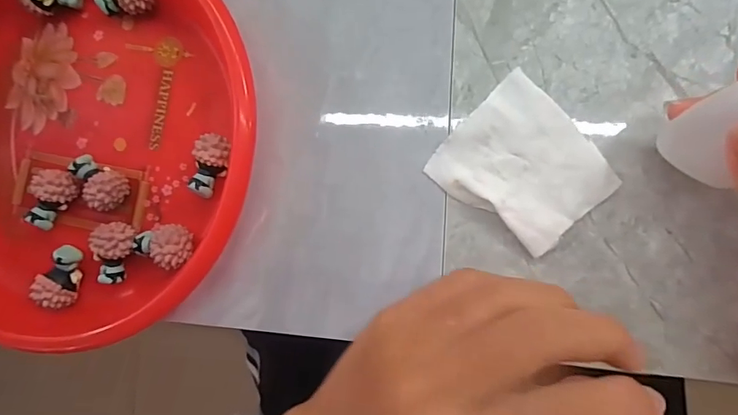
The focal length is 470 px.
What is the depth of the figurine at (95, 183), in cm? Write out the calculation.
Edge pixels: (67, 167), (124, 201)
True size ≈ 3.2 cm
Size in pixels = √((124 - 67)² + (201 - 167)²) = 66 px
Distance = focal length × true size / size in pixels = 470 × 3.2 / 66 = 22.8 cm
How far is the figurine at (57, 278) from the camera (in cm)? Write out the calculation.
Edge pixels: (61, 245), (60, 309)
True size ≈ 3.1 cm
Size in pixels = √((61 - 60)² + (309 - 245)²) = 64 px
Distance = focal length × true size / size in pixels = 470 × 3.1 / 64 = 22.8 cm
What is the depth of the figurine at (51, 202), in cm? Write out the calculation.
Edge pixels: (48, 169), (48, 230)
True size ≈ 3.0 cm
Size in pixels = 230 - 169 = 61 px
Distance = focal length × true size / size in pixels = 470 × 3.0 / 61 = 23.1 cm
